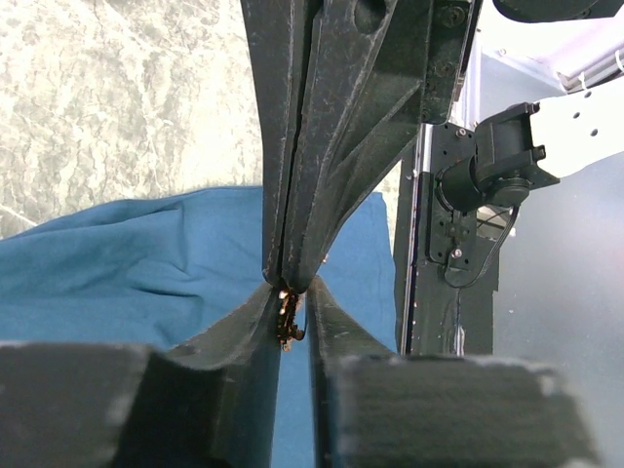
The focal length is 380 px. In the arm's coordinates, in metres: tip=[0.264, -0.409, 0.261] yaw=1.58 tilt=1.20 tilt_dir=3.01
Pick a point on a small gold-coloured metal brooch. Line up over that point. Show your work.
Small gold-coloured metal brooch: at (287, 320)
Where the gripper would land: (295, 281)
Offset right in the picture ≈ -0.008 m
Offset up in the picture ≈ -0.016 m
Picture right, in the arm's axes = (cos(yaw), sin(yaw)) = (cos(1.58), sin(1.58)) = (-0.009, 1.000)
Picture up, in the arm's axes = (-sin(yaw), cos(yaw)) = (-1.000, -0.009)
Move = offset right · picture right + offset up · picture up = -0.008 · (-0.009, 1.000) + (-0.016) · (-1.000, -0.009) = (0.016, -0.008) m
Target = tip + move = (0.264, -0.409) + (0.016, -0.008) = (0.280, -0.417) m
Length of the move = √(0.016² + (-0.008)²) = 0.018 m
Lined up to begin with (within 0.02 m)? 0.018 < 0.02, so yes
